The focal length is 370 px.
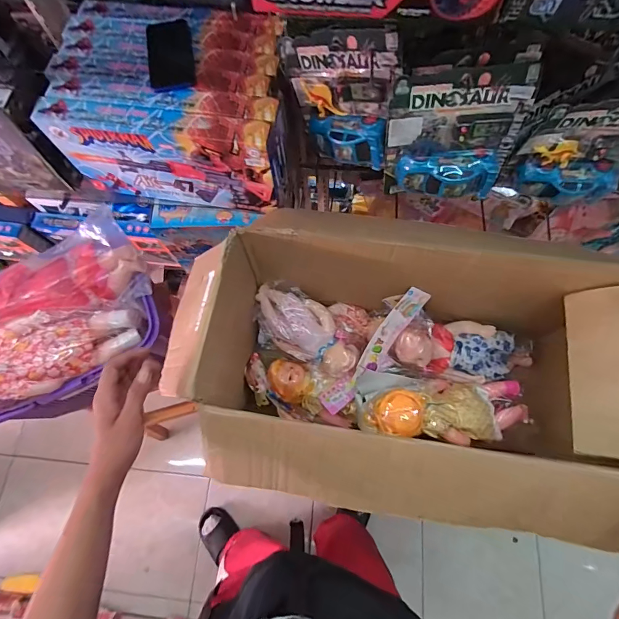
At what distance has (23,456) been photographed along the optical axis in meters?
1.414

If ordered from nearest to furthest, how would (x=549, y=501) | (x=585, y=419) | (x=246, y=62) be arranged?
1. (x=549, y=501)
2. (x=585, y=419)
3. (x=246, y=62)

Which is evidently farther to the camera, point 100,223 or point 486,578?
point 486,578

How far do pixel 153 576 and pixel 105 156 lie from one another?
1.324m

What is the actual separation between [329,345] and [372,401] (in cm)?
13.7

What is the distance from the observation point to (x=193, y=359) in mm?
533

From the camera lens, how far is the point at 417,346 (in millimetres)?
738

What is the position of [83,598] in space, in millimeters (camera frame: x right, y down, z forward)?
(-241, 308, 398)

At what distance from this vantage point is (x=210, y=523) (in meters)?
1.304

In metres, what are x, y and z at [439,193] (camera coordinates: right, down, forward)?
(0.218, -0.195, 0.626)

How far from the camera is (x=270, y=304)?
2.498 feet

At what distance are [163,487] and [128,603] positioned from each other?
347mm

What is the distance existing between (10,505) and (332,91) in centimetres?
176.8

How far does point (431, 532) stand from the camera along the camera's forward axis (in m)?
1.300

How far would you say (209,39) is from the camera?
0.661m

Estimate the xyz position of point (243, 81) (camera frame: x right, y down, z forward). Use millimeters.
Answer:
(-112, -387, 631)

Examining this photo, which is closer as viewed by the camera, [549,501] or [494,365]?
[549,501]

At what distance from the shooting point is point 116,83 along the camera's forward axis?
63.6 cm

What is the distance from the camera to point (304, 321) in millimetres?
755

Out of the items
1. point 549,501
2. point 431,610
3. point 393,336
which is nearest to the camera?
point 549,501

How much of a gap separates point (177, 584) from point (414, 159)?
1.472m

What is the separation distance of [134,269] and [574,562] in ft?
5.177

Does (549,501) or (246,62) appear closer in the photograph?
(549,501)
